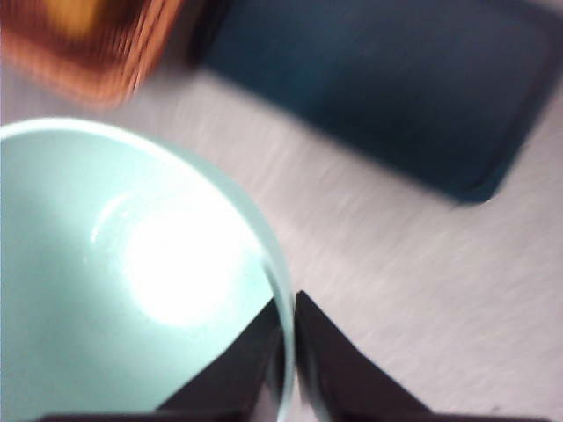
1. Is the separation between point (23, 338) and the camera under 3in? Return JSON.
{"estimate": false}
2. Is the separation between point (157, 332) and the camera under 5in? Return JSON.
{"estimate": false}
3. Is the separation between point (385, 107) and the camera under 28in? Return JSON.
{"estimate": true}
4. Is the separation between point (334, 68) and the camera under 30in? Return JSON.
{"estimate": true}
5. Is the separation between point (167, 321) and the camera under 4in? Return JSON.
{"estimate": false}
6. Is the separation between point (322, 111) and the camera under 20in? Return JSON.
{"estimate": true}
